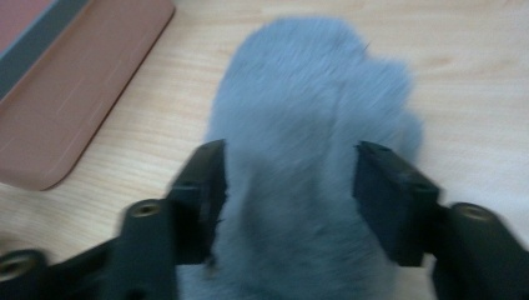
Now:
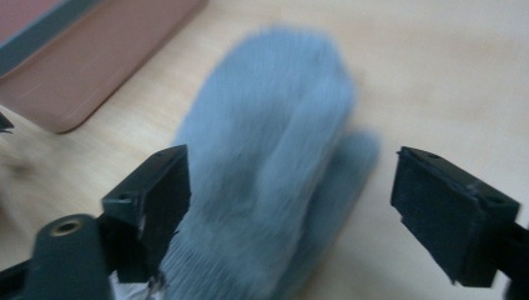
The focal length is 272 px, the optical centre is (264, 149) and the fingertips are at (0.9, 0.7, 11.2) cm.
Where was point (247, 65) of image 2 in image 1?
[264, 62]
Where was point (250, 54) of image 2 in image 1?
[263, 50]
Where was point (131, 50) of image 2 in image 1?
[109, 79]
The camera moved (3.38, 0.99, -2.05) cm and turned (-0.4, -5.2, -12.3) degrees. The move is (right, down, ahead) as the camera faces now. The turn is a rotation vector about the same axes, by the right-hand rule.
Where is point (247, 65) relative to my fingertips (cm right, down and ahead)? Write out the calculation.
Match in image 1: (264, 62)
Lens distortion: small
Corrected for the turn = (264, 62) rotated by (0.4, 5.2, 12.3) degrees = (308, 64)
Shift in x = 308 − 247 = 61 px
Pixels from centre = 308 − 264 = 44 px
Depth = (focal length × move right − pixels from centre × move ahead) / shift = (272 × 3.38 − 44 × (-2.05)) / 61 = (919.36 − (-90.2)) / 61 = 1009.56 / 61 = 16.6 cm
Right of the camera = (x − centre x) × depth / focal length = (247 − 264) × 16.6 / 272 = -1.0 cm
Down from the camera = (y − centre y) × depth / focal length = (65 − 149) × 16.6 / 272 = -5.1 cm
Offset = (right, down, depth) − fingertips = (-1.0, -5.1, 16.6) − (0.9, 0.7, 11.2) = (-1.9, -5.8, 5.4) cm
Between the fingers? no
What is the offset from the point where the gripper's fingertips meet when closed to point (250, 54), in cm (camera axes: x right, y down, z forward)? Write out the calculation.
Match in image 1: (263, 50)
Lens distortion: small
Corrected for the turn = (263, 50) rotated by (0.4, 5.2, 12.3) degrees = (309, 52)
Shift in x = 309 − 250 = 59 px
Pixels from centre = 309 − 264 = 45 px
Depth = (focal length × move right − pixels from centre × move ahead) / shift = (272 × 3.38 − 45 × (-2.05)) / 59 = (919.36 − (-92.25)) / 59 = 1011.61 / 59 = 17.1 cm
Right of the camera = (x − centre x) × depth / focal length = (250 − 264) × 17.1 / 272 = -0.9 cm
Down from the camera = (y − centre y) × depth / focal length = (54 − 149) × 17.1 / 272 = -6.0 cm
Offset = (right, down, depth) − fingertips = (-0.9, -6.0, 17.1) − (0.9, 0.7, 11.2) = (-1.8, -6.7, 5.9) cm
Between the fingers? no
